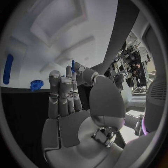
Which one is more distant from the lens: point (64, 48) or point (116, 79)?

point (116, 79)

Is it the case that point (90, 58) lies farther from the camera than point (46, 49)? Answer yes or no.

yes

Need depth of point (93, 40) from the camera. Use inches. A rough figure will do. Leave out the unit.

4

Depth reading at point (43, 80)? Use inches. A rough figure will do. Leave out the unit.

7

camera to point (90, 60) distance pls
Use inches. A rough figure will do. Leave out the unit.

7

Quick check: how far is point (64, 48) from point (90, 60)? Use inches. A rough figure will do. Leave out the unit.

4

